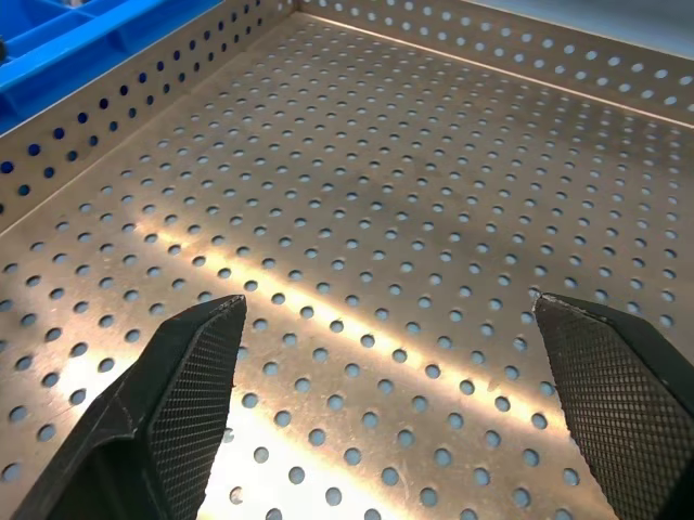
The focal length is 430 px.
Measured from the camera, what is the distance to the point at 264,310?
221mm

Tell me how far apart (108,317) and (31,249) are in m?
0.068

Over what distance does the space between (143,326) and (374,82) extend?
25.7cm

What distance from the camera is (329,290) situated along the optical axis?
0.757 feet

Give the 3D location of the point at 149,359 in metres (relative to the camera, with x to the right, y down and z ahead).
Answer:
(-0.031, 0.016, 0.070)

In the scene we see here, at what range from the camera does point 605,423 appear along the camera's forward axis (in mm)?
76

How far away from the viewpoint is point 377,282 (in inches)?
9.25

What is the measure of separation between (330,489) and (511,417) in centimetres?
8.8

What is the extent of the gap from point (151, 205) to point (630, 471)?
0.259 m

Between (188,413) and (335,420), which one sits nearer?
(188,413)

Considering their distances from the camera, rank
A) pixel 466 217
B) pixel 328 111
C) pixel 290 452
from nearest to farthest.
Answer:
1. pixel 290 452
2. pixel 466 217
3. pixel 328 111

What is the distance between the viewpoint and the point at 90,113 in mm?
262

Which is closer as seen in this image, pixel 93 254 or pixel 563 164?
pixel 93 254

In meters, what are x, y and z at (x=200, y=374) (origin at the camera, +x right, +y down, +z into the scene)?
(-0.024, 0.020, 0.074)

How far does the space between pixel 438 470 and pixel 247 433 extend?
8.3 centimetres

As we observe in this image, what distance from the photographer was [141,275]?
22.9 cm

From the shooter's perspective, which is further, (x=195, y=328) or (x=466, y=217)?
(x=466, y=217)

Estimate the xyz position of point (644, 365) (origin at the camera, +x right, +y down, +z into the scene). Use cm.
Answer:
(4.8, 1.7, 6.7)

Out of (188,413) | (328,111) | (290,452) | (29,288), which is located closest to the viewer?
(188,413)

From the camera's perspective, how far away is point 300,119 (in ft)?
1.048

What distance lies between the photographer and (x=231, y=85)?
0.337m

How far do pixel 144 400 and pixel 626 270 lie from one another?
0.270 metres

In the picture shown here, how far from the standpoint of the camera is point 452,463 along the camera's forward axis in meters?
0.184
